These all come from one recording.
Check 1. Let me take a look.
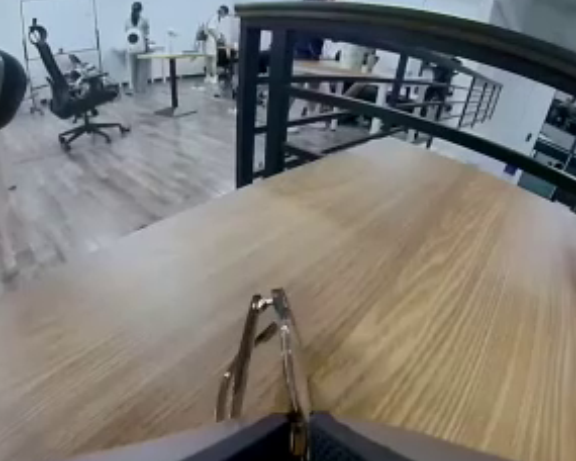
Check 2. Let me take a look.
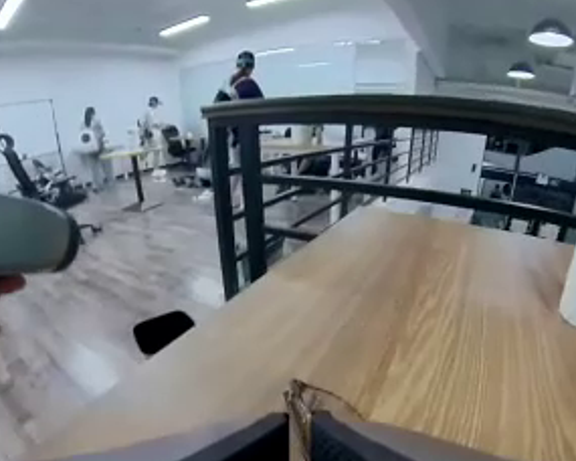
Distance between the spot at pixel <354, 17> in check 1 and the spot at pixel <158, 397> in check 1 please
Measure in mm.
Best guess: 783 millimeters.
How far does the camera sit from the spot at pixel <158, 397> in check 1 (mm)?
I'd say 134 millimeters.
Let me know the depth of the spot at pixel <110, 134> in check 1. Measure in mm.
It's roughly 2812 millimeters from the lens.
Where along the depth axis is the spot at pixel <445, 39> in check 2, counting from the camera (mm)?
4422 millimeters or so.
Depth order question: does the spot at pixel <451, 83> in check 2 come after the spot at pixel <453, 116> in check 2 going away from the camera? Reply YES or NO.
YES
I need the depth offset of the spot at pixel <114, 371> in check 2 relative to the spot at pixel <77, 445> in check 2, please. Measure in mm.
Depth difference is 997 millimeters.
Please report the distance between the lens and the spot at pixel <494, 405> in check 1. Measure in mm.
Maybe 137 millimeters.
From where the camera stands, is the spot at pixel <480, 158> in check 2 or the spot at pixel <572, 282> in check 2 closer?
That would be the spot at pixel <572, 282> in check 2.
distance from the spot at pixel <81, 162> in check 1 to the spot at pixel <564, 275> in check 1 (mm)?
It's about 2840 millimeters.
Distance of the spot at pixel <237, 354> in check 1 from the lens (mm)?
Estimated at 160 millimeters.
